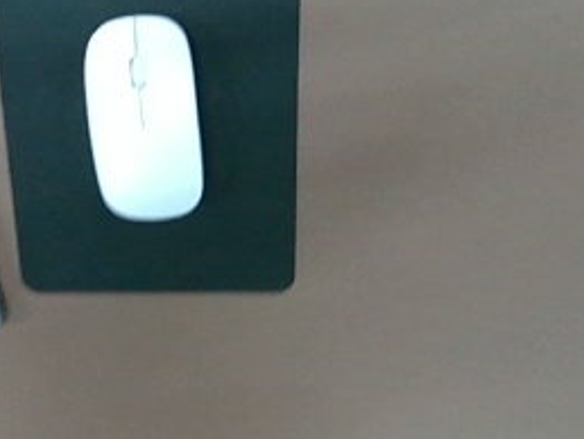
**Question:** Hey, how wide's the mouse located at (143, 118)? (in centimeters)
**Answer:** 5.8 centimeters

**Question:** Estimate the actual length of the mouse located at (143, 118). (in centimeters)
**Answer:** 11.2 centimeters

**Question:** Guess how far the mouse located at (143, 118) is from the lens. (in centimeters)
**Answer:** 46.9 centimeters

